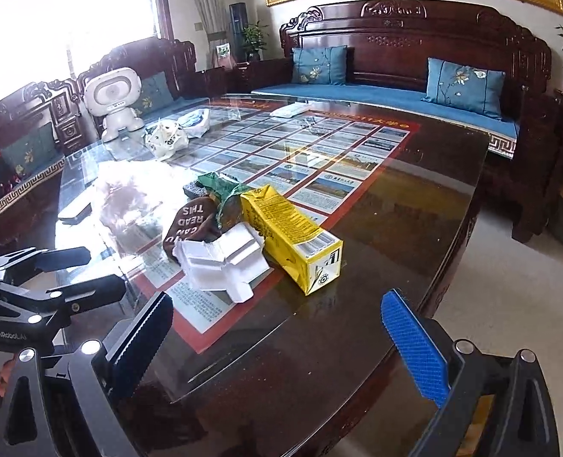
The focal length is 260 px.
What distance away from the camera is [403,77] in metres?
1.411

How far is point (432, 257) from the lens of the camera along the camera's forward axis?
0.819 feet

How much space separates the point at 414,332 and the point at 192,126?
709 millimetres

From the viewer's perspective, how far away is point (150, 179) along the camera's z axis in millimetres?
345

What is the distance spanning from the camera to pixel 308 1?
1569 mm

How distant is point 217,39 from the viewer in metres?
2.093

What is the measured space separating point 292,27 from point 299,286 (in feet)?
7.809

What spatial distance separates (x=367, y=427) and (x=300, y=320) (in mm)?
538

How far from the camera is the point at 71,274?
279mm

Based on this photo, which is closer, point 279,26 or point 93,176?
point 93,176

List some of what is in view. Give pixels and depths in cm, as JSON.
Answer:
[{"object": "carton", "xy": [290, 235], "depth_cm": 22.5}]

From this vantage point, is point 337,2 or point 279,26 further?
point 279,26

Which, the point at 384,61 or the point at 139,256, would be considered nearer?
the point at 139,256

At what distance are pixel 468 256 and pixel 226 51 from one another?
2.273 metres

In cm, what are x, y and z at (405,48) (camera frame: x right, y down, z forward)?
(82.7, -117.1, 128.1)

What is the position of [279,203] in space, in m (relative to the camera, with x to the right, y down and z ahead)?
(-0.002, -0.025, 0.261)

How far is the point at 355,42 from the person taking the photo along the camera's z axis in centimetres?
151.4

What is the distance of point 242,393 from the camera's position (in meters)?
0.166
